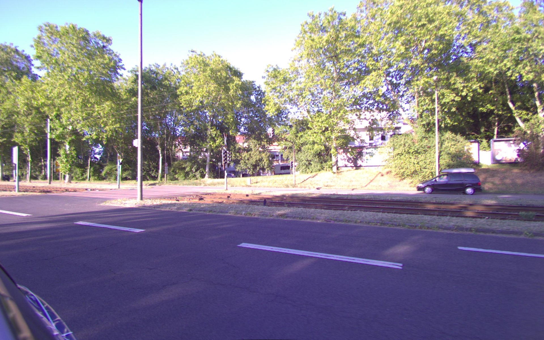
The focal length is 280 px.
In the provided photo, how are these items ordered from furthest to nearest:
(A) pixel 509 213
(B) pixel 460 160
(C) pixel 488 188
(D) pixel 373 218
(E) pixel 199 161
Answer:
1. (E) pixel 199 161
2. (B) pixel 460 160
3. (C) pixel 488 188
4. (A) pixel 509 213
5. (D) pixel 373 218

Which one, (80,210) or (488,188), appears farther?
(488,188)

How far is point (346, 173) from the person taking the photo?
36.5 metres

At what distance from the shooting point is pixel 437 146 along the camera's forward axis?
27.3 metres

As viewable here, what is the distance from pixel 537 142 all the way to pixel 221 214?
106 feet

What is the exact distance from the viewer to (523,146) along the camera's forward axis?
32011 millimetres

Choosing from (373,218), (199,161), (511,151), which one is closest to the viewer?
(373,218)

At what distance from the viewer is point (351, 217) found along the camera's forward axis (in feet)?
27.6

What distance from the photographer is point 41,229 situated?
758 centimetres

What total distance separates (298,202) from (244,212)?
240 inches

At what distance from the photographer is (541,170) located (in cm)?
2686

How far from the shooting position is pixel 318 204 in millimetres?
14665

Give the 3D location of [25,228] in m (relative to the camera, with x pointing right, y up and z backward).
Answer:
(-6.72, -1.60, -7.84)

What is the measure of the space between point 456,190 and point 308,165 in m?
22.0

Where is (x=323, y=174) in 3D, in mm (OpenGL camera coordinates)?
(7431, -747, -37821)

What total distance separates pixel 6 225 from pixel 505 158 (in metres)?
42.7

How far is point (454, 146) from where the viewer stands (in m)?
28.4

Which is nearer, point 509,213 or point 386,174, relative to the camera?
point 509,213

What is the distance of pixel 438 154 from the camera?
28.8m

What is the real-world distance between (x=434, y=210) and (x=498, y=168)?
2792 cm

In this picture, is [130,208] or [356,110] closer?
[130,208]

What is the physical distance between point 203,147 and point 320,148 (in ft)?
60.3

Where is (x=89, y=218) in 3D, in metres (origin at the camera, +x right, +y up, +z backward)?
(-6.01, -1.63, -9.52)
